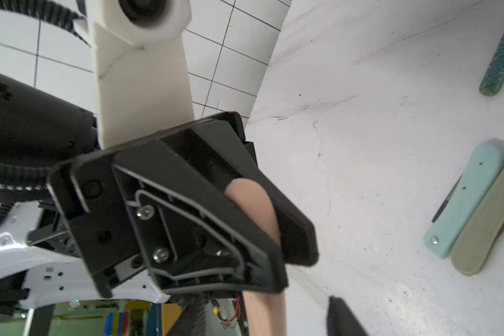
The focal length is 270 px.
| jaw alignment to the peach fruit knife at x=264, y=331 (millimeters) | 1 left, 16 down |
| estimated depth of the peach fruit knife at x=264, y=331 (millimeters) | 106 |
